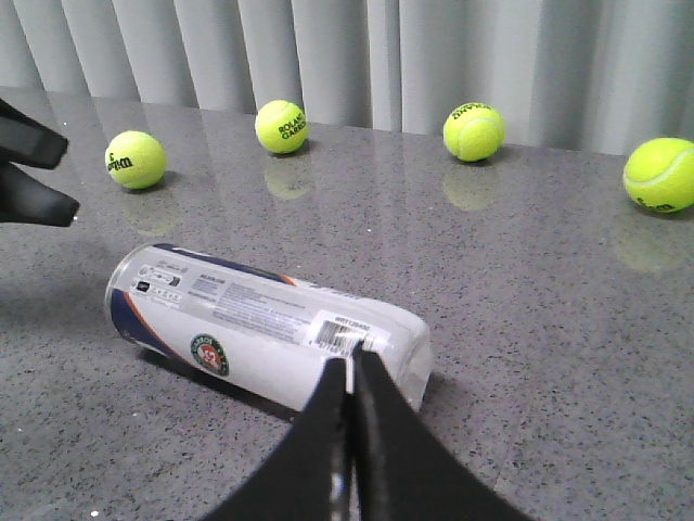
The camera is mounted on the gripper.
From where the picture was taken, pixel x=407, y=40 is about 26.7 inches away.
Between pixel x=273, y=211 and pixel x=273, y=416, the one that lies farther from the camera is pixel x=273, y=211.
Between pixel x=645, y=41 and pixel x=41, y=110, the one that lies farther from the camera is pixel x=41, y=110.
Between pixel x=630, y=251 and pixel x=648, y=118, the greater distance from the camera belongs to pixel x=648, y=118.
Pixel x=407, y=40 and pixel x=273, y=211 sit about 11.5 inches from each other.
